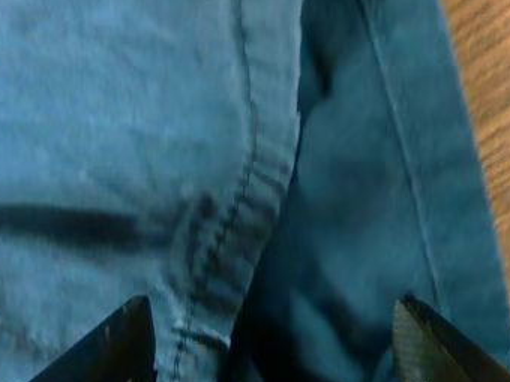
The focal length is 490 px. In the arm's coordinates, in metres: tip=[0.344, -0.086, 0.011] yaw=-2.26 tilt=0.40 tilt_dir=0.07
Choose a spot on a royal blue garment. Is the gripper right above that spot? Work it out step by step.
Royal blue garment: at (137, 93)
Where the gripper would land: (305, 285)
Offset right in the image ≈ -0.038 m
Offset up in the image ≈ 0.043 m
Image right, in the arm's axes = (cos(yaw), sin(yaw)) = (cos(-2.26), sin(-2.26)) = (-0.636, -0.772)
Image up, in the arm's axes = (-sin(yaw), cos(yaw)) = (0.772, -0.636)
Move = offset right * image right + offset up * image up = -0.038 * (-0.636, -0.772) + 0.043 * (0.772, -0.636) = (0.057, 0.002) m
Target = tip + move = (0.344, -0.086) + (0.057, 0.002) = (0.401, -0.084) m
Distance to move = sqrt(0.057^2 + 0.002^2) = 0.057 m
Lined up (within 0.02 m)? 0.057 >= 0.02, so no
